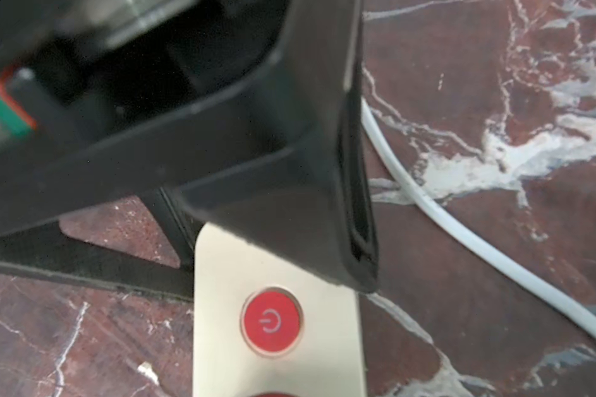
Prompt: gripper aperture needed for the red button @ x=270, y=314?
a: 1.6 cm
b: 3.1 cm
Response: a

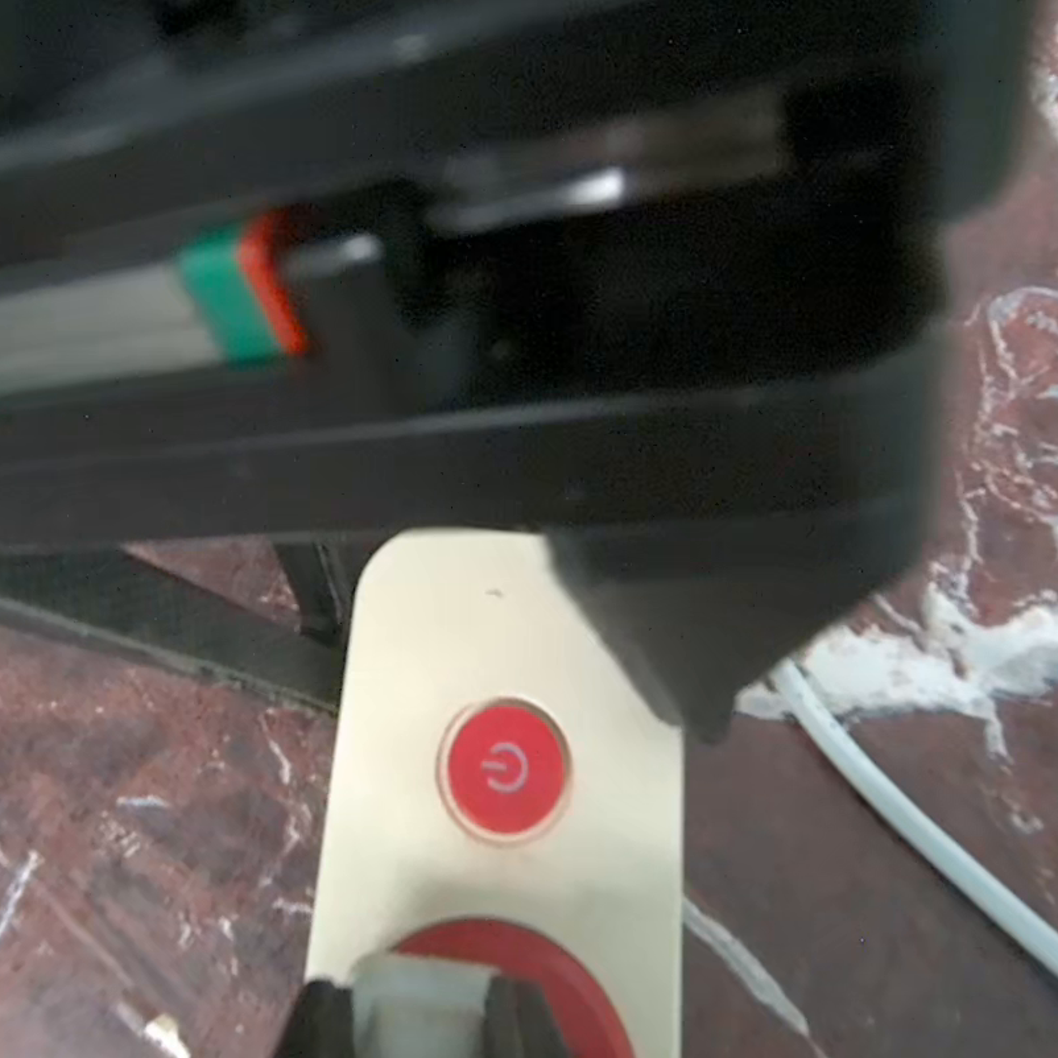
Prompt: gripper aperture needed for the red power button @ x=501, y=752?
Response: 1.6 cm

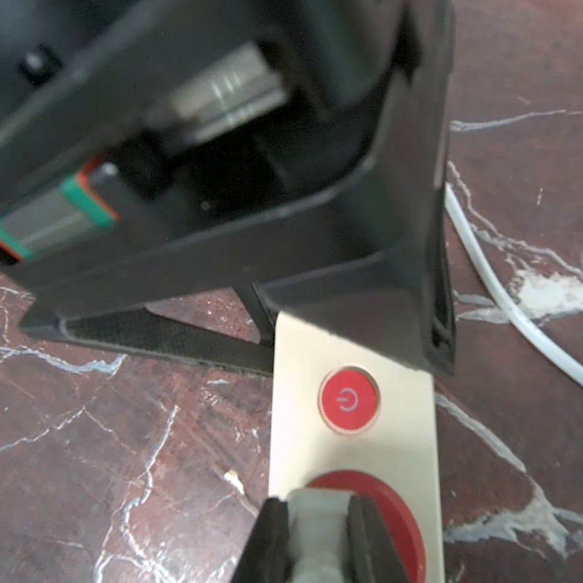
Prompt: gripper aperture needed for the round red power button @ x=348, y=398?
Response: 1.6 cm

